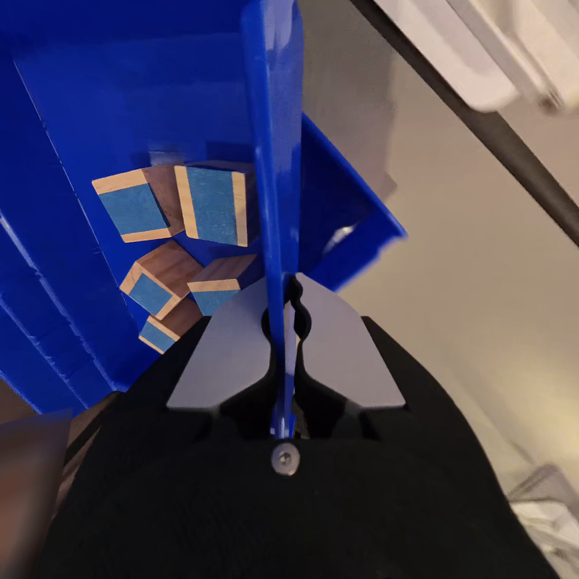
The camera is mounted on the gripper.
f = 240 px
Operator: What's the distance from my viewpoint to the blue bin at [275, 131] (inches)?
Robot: 2.6 inches
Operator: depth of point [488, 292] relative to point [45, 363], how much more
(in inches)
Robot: 5.5 inches
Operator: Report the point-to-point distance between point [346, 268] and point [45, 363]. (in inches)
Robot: 11.3 inches
